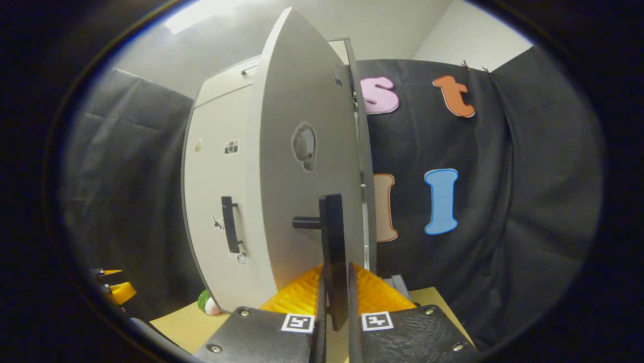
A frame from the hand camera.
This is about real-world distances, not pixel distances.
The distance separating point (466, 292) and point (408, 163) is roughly 873 mm.
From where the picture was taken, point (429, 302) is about 517 mm away.
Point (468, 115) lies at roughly 542 mm from the camera.
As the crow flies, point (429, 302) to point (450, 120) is 920 mm.
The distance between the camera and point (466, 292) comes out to 534 mm.
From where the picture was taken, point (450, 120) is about 577 mm away.
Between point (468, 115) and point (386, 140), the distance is 434 mm.
